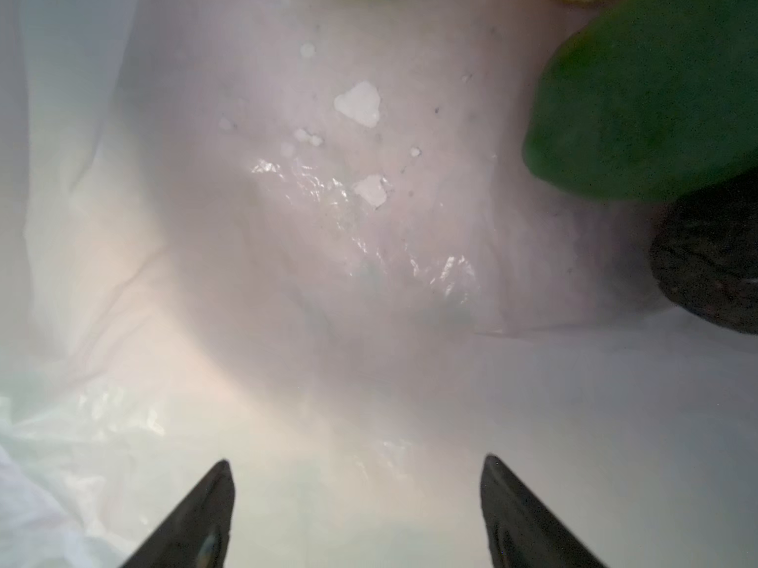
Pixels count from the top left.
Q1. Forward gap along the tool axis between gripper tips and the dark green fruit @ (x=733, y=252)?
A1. approx. 4.1 cm

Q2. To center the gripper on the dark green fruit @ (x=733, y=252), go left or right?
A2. right

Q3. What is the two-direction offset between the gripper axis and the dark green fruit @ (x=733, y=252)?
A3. 13.0 cm to the right, 4.7 cm up

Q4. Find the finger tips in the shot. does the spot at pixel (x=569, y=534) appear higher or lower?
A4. lower

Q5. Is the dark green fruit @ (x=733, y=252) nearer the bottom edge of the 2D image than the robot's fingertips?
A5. no

